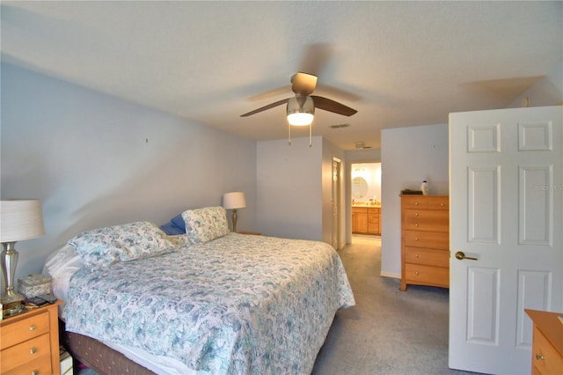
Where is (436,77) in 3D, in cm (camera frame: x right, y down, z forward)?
(133, -94, 216)

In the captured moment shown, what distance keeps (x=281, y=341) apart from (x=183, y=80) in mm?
2186

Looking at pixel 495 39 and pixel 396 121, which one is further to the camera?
pixel 396 121

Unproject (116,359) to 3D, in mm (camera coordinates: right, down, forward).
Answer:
(-1075, 1121, 1647)

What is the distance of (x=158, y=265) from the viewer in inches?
82.8

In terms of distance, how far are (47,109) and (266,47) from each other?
6.43 ft

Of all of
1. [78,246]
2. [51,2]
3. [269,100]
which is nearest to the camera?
[51,2]

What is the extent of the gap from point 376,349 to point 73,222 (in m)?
2.95

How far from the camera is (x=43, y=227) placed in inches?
69.1

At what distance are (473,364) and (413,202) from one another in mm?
2010

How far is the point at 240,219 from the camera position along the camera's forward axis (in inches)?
182

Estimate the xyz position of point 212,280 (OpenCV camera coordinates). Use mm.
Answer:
(-488, 656, 1786)

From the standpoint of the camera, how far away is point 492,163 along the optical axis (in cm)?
187

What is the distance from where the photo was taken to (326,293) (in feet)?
7.71

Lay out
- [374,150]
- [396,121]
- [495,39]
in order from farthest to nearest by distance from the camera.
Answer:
1. [374,150]
2. [396,121]
3. [495,39]

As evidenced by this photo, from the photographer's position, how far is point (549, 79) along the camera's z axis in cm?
204

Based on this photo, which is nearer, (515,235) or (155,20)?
(155,20)

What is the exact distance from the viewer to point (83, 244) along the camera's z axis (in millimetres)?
2006

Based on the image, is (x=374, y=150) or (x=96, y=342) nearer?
(x=96, y=342)

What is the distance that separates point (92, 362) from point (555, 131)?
361cm

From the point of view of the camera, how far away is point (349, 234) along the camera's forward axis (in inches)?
252

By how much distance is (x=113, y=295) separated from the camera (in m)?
1.66

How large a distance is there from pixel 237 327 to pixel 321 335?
1.17 metres
